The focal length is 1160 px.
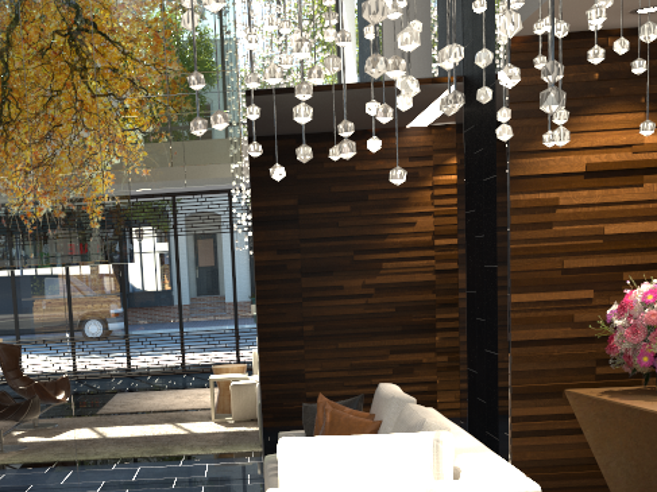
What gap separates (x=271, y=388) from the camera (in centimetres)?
1151

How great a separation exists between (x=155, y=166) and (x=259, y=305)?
13.3 ft

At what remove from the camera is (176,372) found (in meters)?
8.57

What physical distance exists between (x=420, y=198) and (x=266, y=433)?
8.83 ft

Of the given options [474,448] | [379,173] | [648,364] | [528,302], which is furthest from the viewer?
[379,173]

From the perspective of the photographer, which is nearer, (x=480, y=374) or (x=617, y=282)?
(x=617, y=282)

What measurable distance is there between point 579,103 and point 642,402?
1996 millimetres

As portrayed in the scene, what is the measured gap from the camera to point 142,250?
858 centimetres

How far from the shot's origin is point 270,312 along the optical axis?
454 inches

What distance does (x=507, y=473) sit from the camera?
4653 millimetres

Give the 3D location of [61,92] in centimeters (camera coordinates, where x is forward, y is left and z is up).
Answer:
(765, 171, 97)

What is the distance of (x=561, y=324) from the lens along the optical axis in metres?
7.39

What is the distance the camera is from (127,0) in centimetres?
769

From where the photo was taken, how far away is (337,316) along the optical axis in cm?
1160

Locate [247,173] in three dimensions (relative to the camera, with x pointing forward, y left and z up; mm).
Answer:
(8645, 589, 507)

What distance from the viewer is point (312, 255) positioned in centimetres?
1159

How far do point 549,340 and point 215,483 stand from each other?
2.69 metres

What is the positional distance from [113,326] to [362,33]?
2.70 metres

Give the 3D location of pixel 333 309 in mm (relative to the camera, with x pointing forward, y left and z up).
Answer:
(11608, -53, -624)

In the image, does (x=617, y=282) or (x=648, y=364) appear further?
(x=617, y=282)

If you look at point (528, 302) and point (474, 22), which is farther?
point (474, 22)

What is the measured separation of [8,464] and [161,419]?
3.98 feet

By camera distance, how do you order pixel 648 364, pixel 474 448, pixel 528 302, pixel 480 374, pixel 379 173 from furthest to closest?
1. pixel 379 173
2. pixel 480 374
3. pixel 528 302
4. pixel 648 364
5. pixel 474 448
